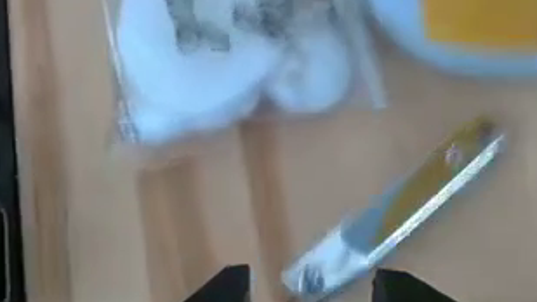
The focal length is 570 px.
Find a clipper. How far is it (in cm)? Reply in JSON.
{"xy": [393, 214], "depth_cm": 17.4}
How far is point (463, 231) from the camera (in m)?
0.171
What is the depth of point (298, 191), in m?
0.191
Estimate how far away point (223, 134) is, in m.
0.205
